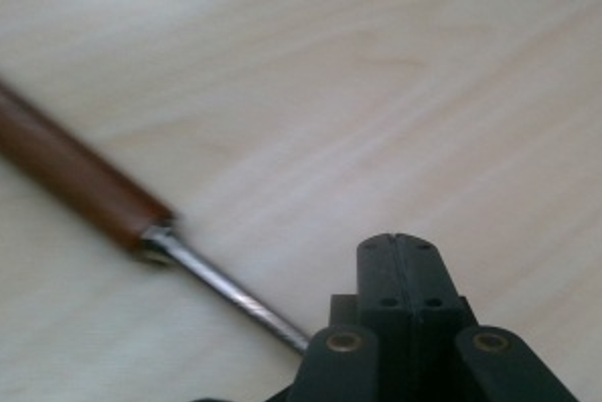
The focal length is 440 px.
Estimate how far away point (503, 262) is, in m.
0.151
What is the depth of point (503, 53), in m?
0.181
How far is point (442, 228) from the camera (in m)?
0.150
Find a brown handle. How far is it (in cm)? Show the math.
Location: (45, 151)
Endpoints: (14, 163), (47, 119)
Size in the image = √((47 − 14)² + (163 − 119)²) = 55 px
Actual size ≈ 1.5 cm
Distance from the camera = focal length × actual size / size in the image = 440 × 1.5 / 55 = 12.0 cm
